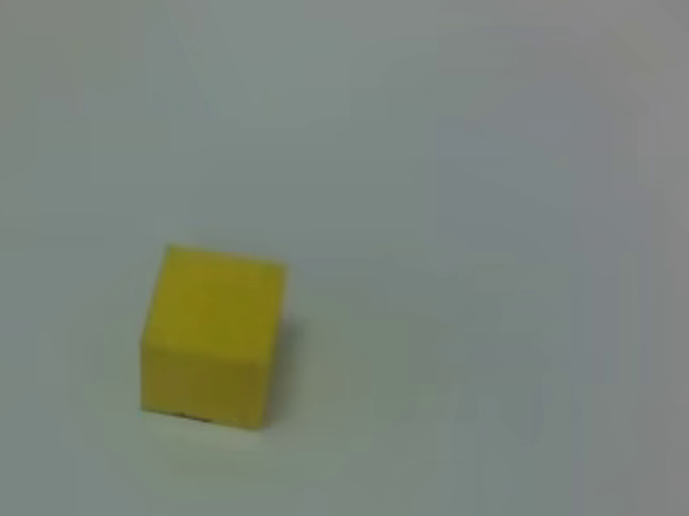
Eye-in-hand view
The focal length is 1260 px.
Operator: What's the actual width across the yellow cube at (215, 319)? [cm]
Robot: 4.0
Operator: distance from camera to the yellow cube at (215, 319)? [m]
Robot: 0.393
